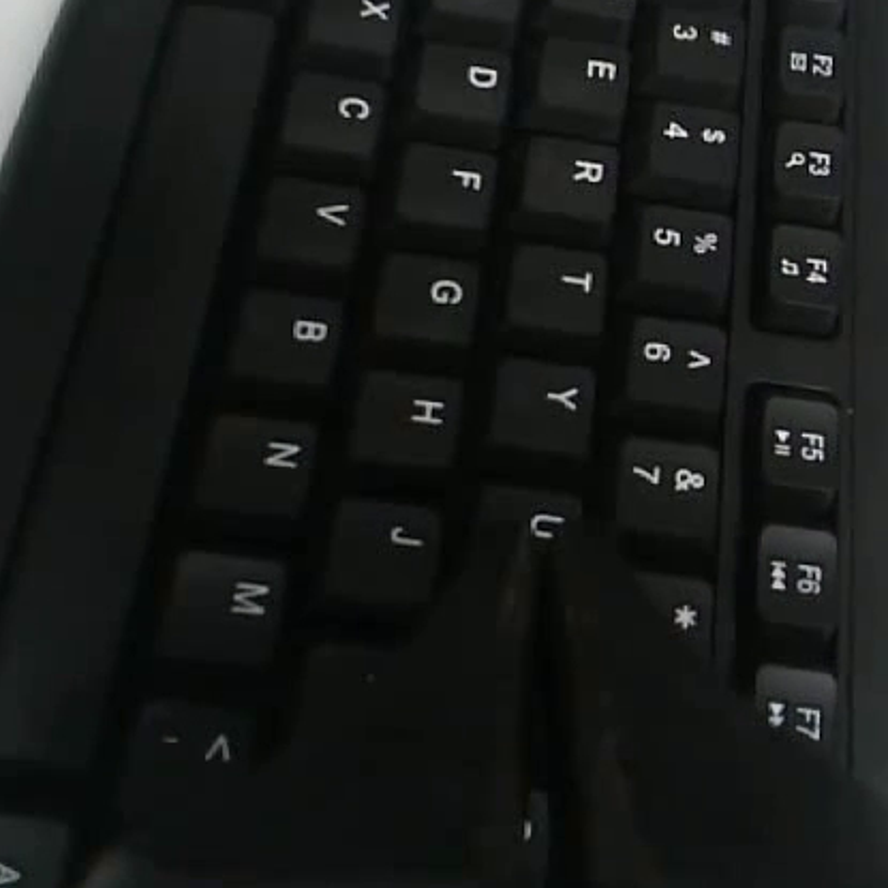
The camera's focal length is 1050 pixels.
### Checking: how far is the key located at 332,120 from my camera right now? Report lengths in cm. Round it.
16 cm

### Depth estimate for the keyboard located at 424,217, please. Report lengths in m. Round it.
0.16 m

